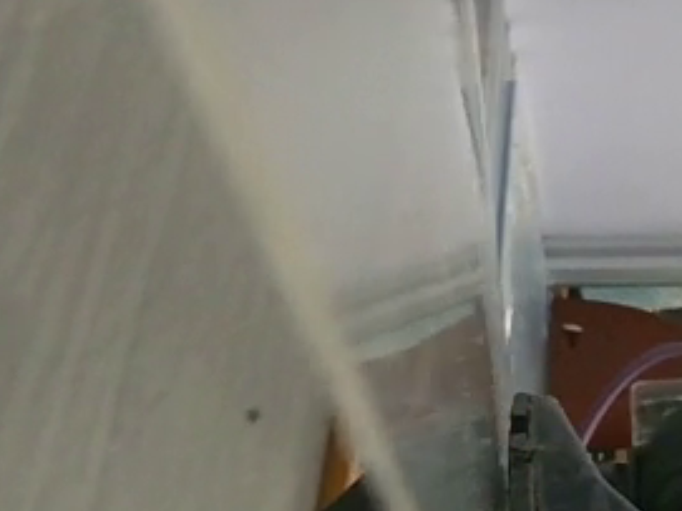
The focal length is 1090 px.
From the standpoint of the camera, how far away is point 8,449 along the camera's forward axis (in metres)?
0.154

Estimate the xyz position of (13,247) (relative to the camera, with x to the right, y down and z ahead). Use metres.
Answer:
(-0.043, -0.001, 0.156)

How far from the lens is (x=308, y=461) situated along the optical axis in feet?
0.907

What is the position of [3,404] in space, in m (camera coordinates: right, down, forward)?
(-0.043, 0.020, 0.153)

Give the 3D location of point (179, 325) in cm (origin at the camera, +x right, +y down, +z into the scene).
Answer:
(-2.8, 1.3, 20.7)

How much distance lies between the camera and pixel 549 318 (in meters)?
0.819

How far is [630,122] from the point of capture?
70.9 cm

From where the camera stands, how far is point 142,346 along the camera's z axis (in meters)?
0.192

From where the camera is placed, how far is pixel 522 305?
2.204 ft

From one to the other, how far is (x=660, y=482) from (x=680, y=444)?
2.0 cm

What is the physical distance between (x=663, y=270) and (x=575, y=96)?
187mm

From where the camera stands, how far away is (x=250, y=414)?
23.9 centimetres

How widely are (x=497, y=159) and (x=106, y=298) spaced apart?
453 mm

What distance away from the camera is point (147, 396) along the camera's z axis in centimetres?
19.3

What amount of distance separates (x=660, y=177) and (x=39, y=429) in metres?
0.653

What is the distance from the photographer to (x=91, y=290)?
0.574 feet
